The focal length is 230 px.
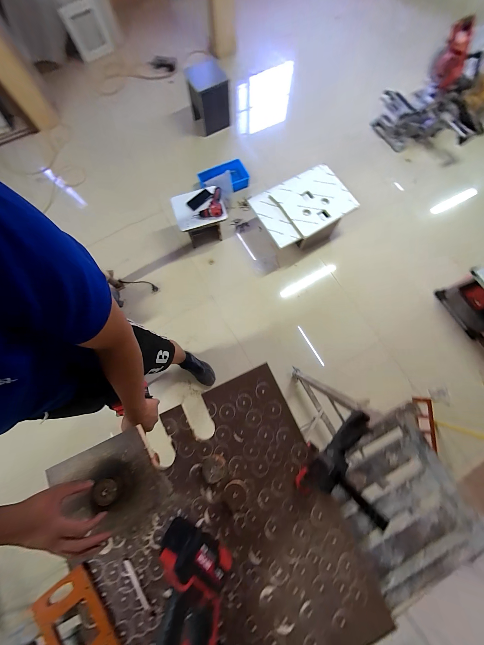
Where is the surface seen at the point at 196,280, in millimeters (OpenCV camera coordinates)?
(-324, -298, 1605)

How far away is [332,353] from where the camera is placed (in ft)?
5.34

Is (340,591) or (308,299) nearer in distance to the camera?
(340,591)

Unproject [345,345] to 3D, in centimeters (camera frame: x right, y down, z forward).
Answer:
(73.4, 16.6, 161.6)

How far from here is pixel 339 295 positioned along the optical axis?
68.83 inches

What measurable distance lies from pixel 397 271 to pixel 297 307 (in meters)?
0.73

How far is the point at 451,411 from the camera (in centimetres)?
137.1

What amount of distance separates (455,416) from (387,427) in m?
1.30

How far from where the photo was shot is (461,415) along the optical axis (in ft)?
4.41

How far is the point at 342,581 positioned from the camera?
44.1 cm

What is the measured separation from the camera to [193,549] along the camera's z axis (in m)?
0.37

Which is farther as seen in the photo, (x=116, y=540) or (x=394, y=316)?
(x=394, y=316)

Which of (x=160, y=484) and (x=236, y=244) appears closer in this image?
(x=160, y=484)

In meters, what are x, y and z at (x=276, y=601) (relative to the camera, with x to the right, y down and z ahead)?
(0.066, 0.540, 0.439)

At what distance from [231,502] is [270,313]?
1.17 metres

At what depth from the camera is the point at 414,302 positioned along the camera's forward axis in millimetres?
1543

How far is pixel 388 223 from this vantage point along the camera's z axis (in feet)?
5.30

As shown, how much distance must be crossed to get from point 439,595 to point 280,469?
4.544 feet

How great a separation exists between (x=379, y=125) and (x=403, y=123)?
0.595 feet

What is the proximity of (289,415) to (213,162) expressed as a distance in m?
2.56

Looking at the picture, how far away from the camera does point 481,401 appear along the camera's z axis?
1.30 meters
